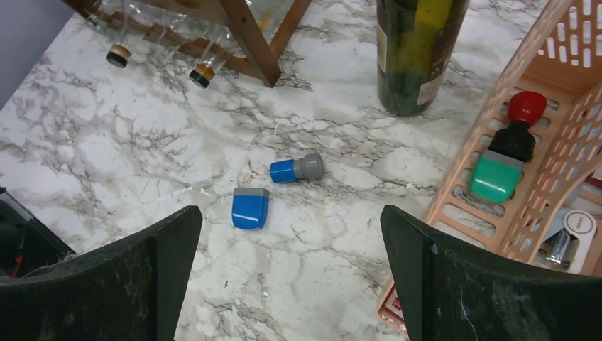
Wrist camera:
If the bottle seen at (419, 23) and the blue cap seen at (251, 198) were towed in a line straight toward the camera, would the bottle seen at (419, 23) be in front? yes
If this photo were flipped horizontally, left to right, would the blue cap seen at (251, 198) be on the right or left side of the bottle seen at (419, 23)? right
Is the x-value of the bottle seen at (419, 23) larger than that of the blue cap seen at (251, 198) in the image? yes
